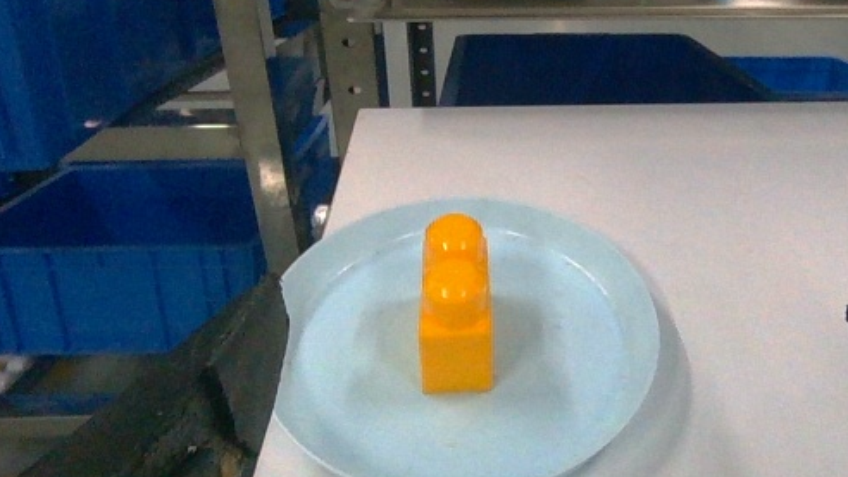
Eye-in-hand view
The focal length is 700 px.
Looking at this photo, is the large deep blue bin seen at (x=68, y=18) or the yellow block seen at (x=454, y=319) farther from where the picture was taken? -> large deep blue bin
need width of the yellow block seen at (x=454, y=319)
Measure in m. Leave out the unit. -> 0.028
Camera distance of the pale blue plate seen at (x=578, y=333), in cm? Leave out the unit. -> 33.4
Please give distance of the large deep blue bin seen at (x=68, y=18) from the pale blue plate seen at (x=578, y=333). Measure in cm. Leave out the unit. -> 47.4
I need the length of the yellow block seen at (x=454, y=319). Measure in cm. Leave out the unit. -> 7.6
